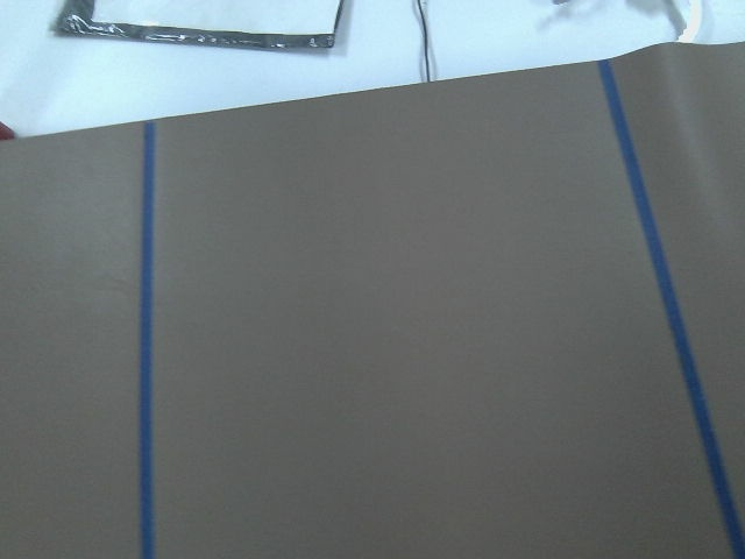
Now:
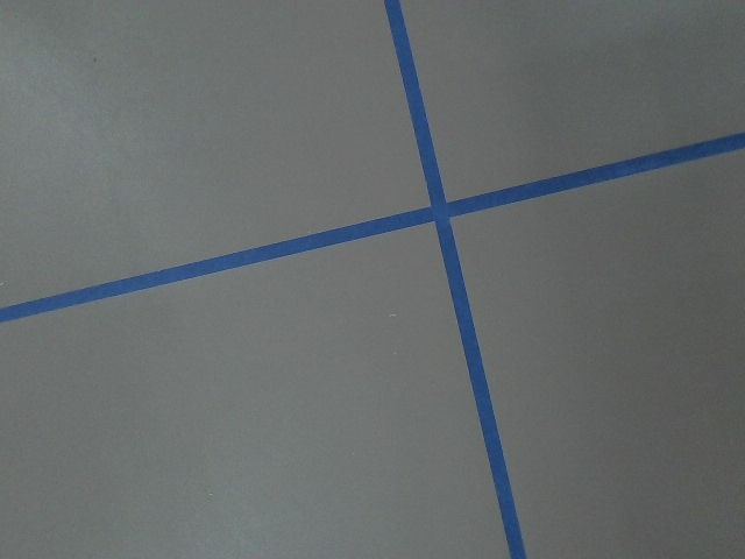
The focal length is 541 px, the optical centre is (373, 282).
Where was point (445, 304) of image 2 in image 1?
out of view
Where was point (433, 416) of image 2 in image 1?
out of view
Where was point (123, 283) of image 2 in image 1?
out of view
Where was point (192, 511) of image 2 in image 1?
out of view
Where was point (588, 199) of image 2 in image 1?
out of view
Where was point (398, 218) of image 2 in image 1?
out of view
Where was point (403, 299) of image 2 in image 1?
out of view
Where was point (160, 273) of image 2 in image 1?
out of view
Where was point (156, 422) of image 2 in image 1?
out of view
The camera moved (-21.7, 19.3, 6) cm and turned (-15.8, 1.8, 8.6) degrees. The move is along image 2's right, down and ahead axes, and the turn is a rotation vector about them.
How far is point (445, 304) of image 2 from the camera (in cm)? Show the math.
Match in image 1: out of view, so can't triangulate
Depth by eye ~ 35.5 cm
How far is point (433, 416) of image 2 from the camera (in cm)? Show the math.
Match in image 1: out of view, so can't triangulate
Depth by eye ~ 35.6 cm
